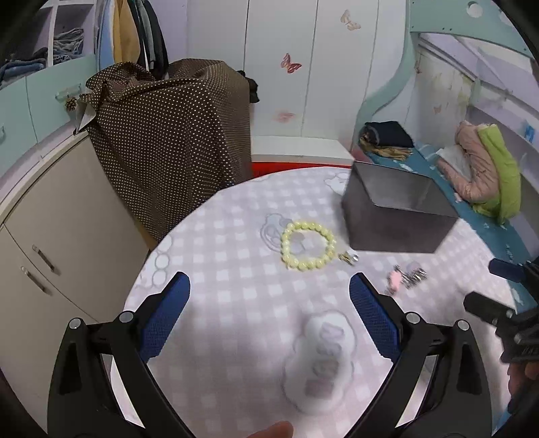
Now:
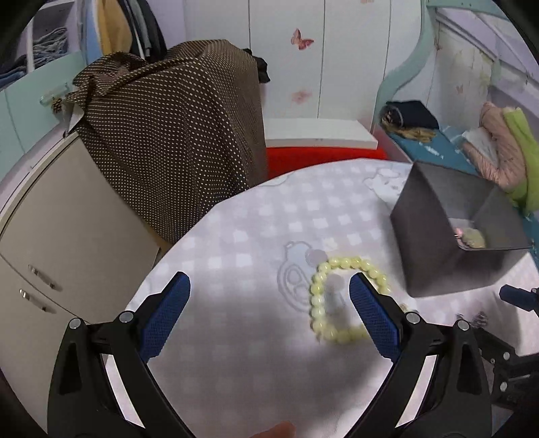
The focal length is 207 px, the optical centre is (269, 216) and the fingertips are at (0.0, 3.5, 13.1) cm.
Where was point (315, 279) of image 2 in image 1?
[284, 232]
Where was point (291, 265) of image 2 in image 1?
[269, 226]
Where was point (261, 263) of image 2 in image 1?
[250, 224]
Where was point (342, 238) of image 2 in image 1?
[304, 212]
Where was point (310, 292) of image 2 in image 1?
[281, 240]
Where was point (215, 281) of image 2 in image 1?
[219, 233]
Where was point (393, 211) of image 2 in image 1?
[342, 198]
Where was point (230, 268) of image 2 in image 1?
[230, 226]
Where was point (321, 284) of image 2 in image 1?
[288, 235]
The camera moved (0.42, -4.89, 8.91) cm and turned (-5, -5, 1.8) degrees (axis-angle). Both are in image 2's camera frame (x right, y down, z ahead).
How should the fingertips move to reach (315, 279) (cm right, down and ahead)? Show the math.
In image 1: (284, 232)
Lens distortion: small
With the camera's turn undone = (284, 232) rotated by (5, 5, -1.8) degrees = (302, 213)
Disparity in y = 213 − 279 = -66 px
Pixels from centre = 213 − 216 = -3 px
Depth = (focal length × move down − pixels from centre × move ahead) / disparity = (207 × (-4.89) − (-3) × 8.91) / (-66) = (-1012.23 − (-26.73)) / (-66) = -985.5 / (-66) = 14.9 cm
Right of the camera ≈ 3.4 cm
Down from the camera ≈ 4.8 cm
Offset = (right, down, depth) − fingertips = (3.4, 4.8, 14.9) − (0.0, 3.5, 13.1) = (3.4, 1.3, 1.8) cm
If I closed now, would that point be between the fingertips? maybe
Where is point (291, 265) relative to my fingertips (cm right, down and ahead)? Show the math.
In image 1: (269, 226)
Lens distortion: small
With the camera's turn undone = (269, 226) rotated by (5, 5, -1.8) degrees = (287, 208)
Disparity in y = 208 − 265 = -57 px
Pixels from centre = 208 − 216 = -8 px
Depth = (focal length × move down − pixels from centre × move ahead) / disparity = (207 × (-4.89) − (-8) × 8.91) / (-57) = (-1012.23 − (-71.28)) / (-57) = -940.95 / (-57) = 16.5 cm
Right of the camera = (x − centre x) × depth / focal length = (291 − 269) × 16.5 / 207 = 1.8 cm
Down from the camera = (y − centre y) × depth / focal length = (265 − 216) × 16.5 / 207 = 3.9 cm
Offset = (right, down, depth) − fingertips = (1.8, 3.9, 16.5) − (0.0, 3.5, 13.1) = (1.8, 0.4, 3.4) cm
If I closed now, would that point be between the fingertips? no
